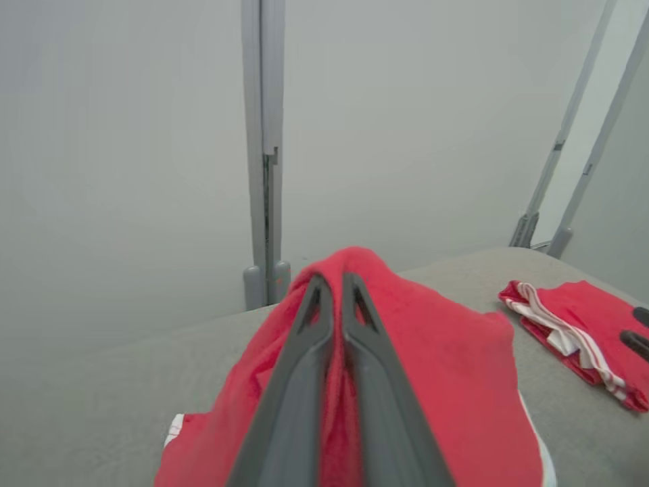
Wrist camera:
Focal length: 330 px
1. Which one is more in the foreground, pixel <95, 327> or pixel <90, 38>? Tell me briefly.
Looking at pixel <95, 327> and pixel <90, 38>, what sits nearer the lens is pixel <90, 38>.
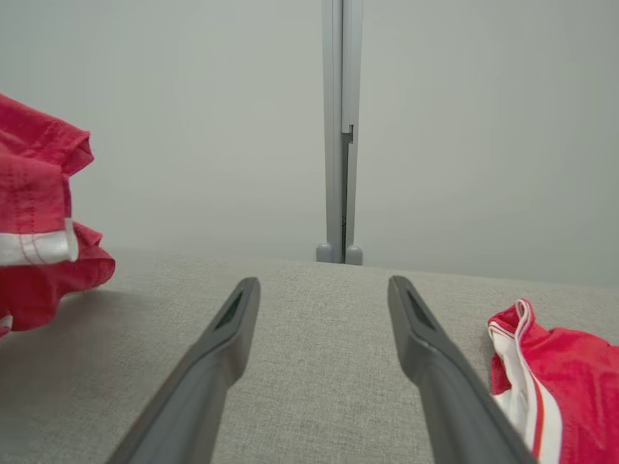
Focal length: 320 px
2. Which one is more in the foreground, pixel <575, 365> or pixel <369, 325>? Tell me briefly.
Looking at pixel <575, 365> and pixel <369, 325>, what sits nearer the lens is pixel <575, 365>.
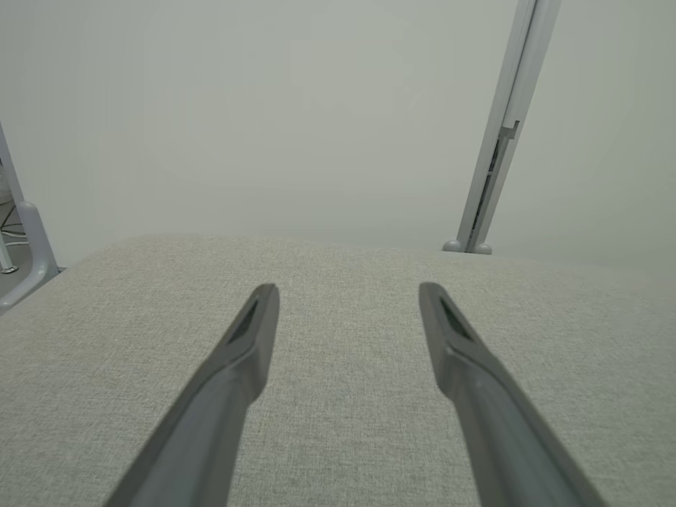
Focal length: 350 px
3. Which one is more in the foreground, pixel <290, 322> or pixel <465, 27>? Tell me briefly.
Looking at pixel <290, 322> and pixel <465, 27>, what sits nearer the lens is pixel <290, 322>.
